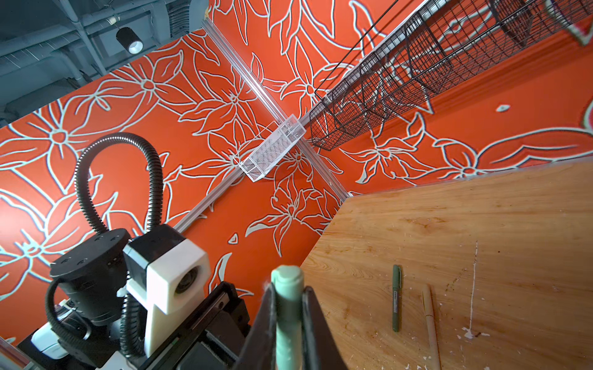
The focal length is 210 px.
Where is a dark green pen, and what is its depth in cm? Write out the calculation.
Position in the image: (397, 298)
Edge pixels: (397, 265), (397, 331)
Apparent span = 331 - 265 = 66 px
Physical span ~ 13.1 cm
Depth = focal length * physical span / apparent span = 210 * 13.1 / 66 = 41.7 cm
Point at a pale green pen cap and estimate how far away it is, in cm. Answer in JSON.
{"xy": [287, 281], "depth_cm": 8.9}
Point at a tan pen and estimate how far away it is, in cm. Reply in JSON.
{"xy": [430, 320], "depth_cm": 36.1}
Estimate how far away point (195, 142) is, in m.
0.782
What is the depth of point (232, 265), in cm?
75.9
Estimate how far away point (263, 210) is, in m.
0.848
